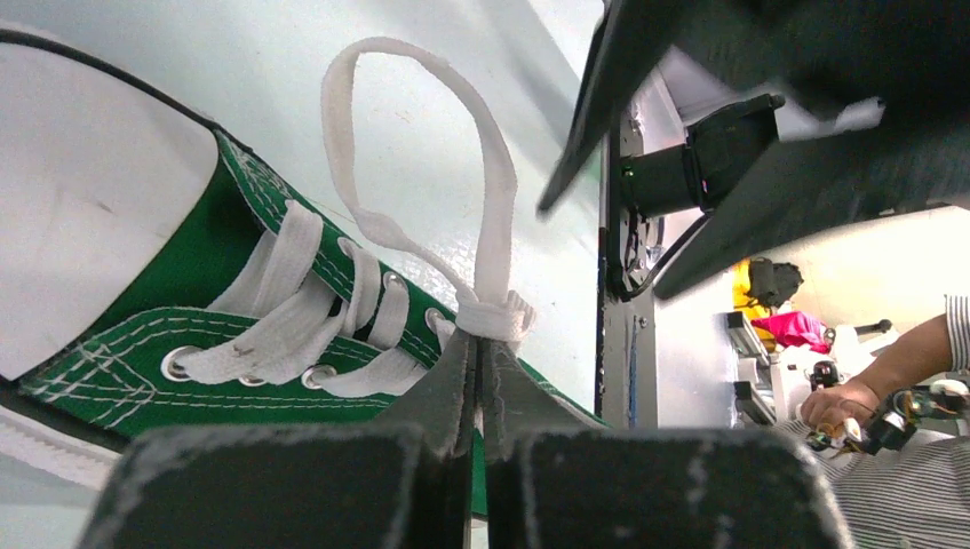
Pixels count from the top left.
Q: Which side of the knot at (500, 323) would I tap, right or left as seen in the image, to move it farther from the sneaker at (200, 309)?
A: left
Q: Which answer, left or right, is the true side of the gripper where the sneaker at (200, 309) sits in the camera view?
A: left
